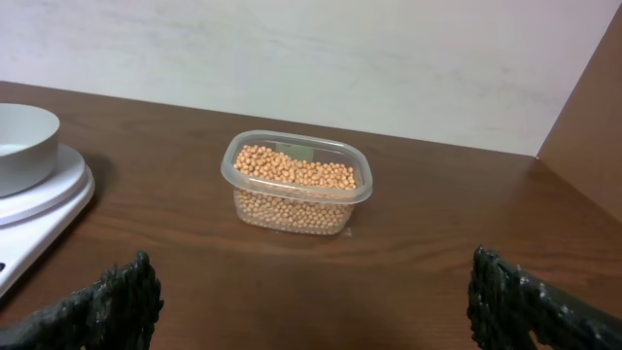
How far is the bowl at (29, 122) beyond where the jaws currently end, along the gripper axis? A rough figure will do.
Answer: 9 in
How far is the white scale at (42, 208) beyond where the jaws currently end, along the gripper axis? A rough figure will do.
Answer: 6 in
Left/right offset of the bowl at (29, 122) with respect to the end effector? A rough figure will do.
Answer: Left 11 in
